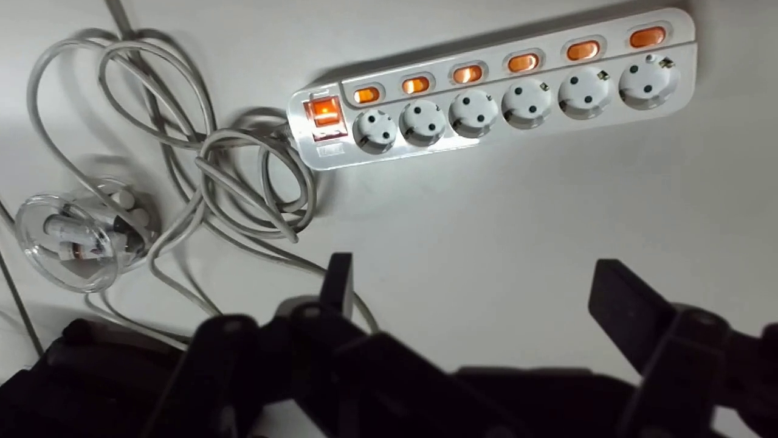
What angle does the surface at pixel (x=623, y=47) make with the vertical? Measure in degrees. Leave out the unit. 81
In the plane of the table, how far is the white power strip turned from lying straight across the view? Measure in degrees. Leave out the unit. 13
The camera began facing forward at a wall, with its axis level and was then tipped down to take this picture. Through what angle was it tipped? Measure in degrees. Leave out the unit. 61
